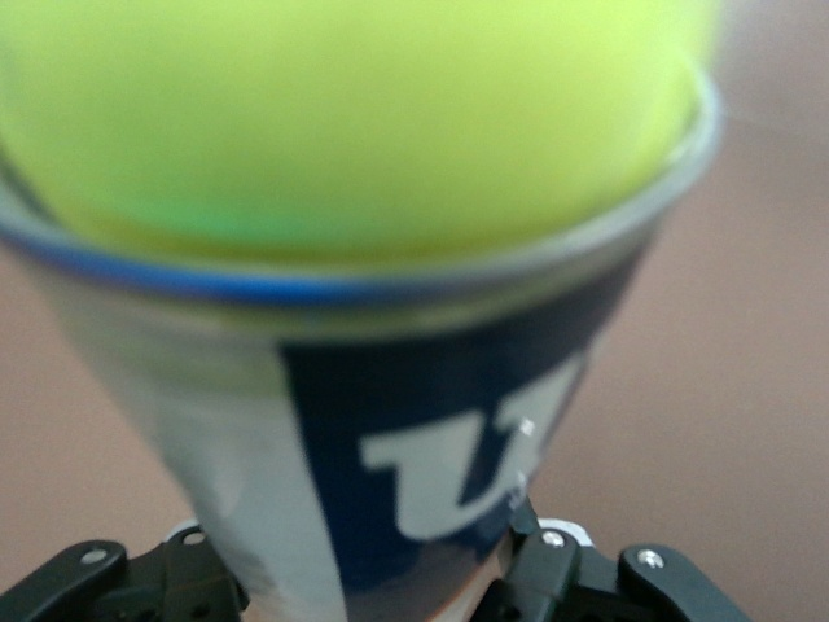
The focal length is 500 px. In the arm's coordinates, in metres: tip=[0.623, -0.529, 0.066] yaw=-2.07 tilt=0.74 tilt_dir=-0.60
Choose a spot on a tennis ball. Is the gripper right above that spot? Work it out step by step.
Tennis ball: at (242, 130)
Going straight down, the gripper lands at: (387, 506)
Gap right in the picture ~ -0.048 m
Gap up in the picture ~ 0.086 m
Picture right, in the arm's axes = (cos(yaw), sin(yaw)) = (cos(-2.07), sin(-2.07)) = (-0.479, -0.878)
Picture up, in the arm's axes = (-sin(yaw), cos(yaw)) = (0.878, -0.479)
Move = gap right * picture right + gap up * picture up = -0.048 * (-0.479, -0.878) + 0.086 * (0.878, -0.479) = (0.098, 0.001) m
Target = tip + move = (0.623, -0.529) + (0.098, 0.001) = (0.721, -0.528) m
Distance to move = sqrt(0.098**2 + 0.001**2) = 0.098 m
Lined up (within 0.02 m)? 0.098 >= 0.02, so no
